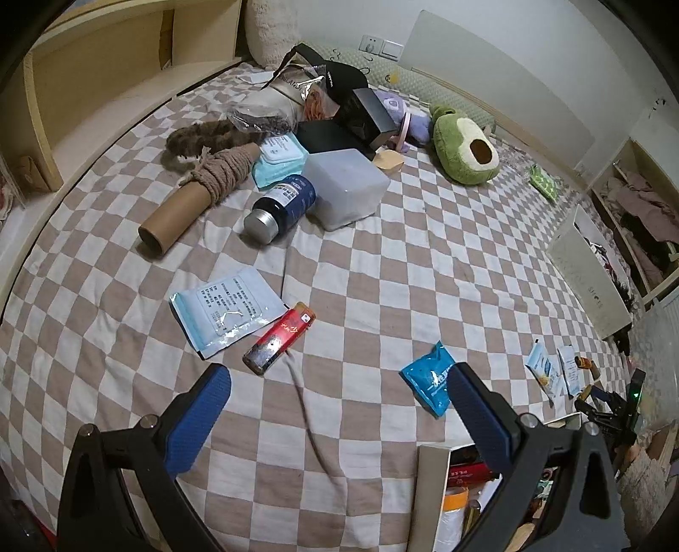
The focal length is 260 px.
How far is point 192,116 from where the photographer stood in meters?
0.36

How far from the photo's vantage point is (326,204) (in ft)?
1.03

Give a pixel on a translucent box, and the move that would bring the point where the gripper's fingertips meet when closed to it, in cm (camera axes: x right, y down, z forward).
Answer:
(348, 187), offset (1.4, -15.9, 16.3)

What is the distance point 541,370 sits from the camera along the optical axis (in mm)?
293

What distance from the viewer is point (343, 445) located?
0.20m

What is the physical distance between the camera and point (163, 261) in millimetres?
233

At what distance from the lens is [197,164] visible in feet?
0.82

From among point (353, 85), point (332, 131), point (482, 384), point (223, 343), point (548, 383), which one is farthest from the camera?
point (353, 85)

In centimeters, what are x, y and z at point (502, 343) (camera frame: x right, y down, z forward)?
(23.6, 7.5, 31.2)

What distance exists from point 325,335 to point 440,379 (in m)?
0.13

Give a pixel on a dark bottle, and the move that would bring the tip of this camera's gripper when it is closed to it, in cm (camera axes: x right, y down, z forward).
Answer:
(284, 208), offset (-5.8, -12.6, 14.4)

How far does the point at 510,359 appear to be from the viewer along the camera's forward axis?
11.86 inches

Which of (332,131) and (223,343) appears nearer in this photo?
(223,343)

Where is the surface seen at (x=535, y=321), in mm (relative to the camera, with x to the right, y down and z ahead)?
(345, 52, 355)

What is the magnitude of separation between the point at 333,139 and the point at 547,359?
0.51m

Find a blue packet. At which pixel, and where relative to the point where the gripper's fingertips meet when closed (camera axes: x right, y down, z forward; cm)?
(433, 378), offset (10.1, 5.6, 11.9)

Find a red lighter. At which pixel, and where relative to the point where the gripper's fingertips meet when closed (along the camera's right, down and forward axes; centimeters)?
(280, 339), offset (-5.1, 1.0, 10.0)

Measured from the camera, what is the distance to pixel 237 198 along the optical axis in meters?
0.31

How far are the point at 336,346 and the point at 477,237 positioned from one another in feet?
1.13

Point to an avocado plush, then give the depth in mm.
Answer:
[462, 144], 442 mm

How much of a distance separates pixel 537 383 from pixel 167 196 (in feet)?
1.93
